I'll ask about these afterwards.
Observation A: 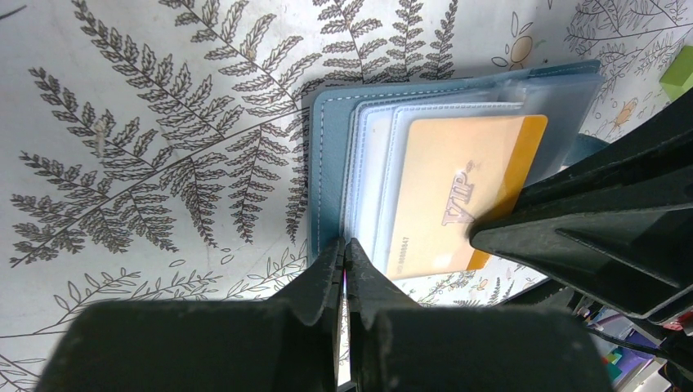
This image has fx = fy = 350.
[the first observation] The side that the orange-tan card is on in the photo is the right.
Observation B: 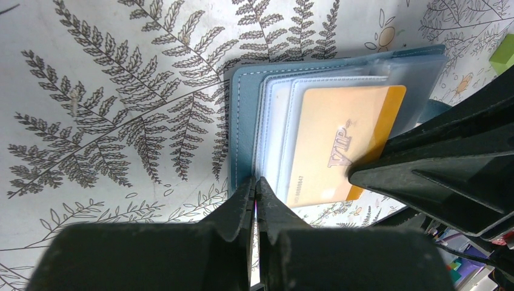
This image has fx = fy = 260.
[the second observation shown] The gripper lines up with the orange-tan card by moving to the right.
